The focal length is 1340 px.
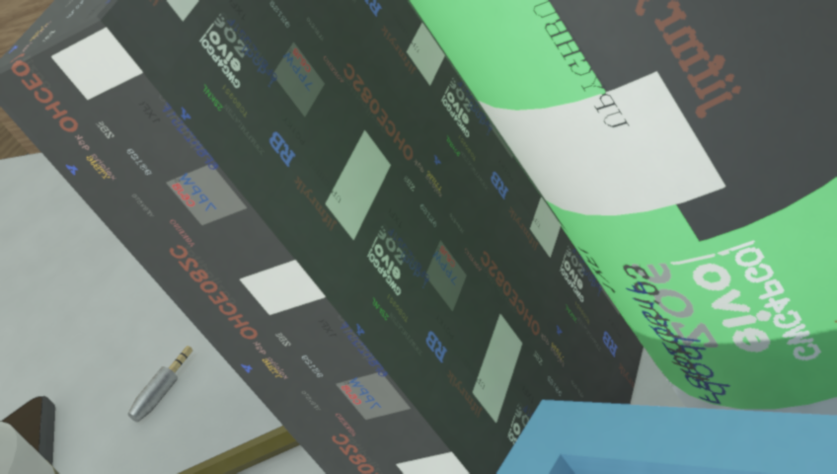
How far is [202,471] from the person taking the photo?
1.497 ft

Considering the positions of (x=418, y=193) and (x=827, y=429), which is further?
(x=418, y=193)

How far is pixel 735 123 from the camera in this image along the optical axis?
23.3 centimetres

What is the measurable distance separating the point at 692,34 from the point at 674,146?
2.2 centimetres

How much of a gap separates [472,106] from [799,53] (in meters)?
0.12

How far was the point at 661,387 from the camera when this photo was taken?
36.3 cm

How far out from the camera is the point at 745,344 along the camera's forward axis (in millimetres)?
263

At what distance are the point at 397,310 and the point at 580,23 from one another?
88 millimetres

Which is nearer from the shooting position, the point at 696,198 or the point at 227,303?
the point at 696,198

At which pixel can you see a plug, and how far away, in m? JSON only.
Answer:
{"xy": [157, 387], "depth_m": 0.531}

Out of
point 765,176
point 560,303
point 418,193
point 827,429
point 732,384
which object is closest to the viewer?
point 827,429

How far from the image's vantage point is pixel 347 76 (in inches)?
11.71

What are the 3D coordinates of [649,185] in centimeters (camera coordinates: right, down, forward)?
(4.2, -0.9, 24.4)

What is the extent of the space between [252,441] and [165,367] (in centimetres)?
9.8

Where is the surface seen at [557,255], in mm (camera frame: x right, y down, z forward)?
(37, 5, 353)

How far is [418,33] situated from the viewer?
32.7cm

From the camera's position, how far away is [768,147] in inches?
9.27

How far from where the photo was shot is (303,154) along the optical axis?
27.7 cm
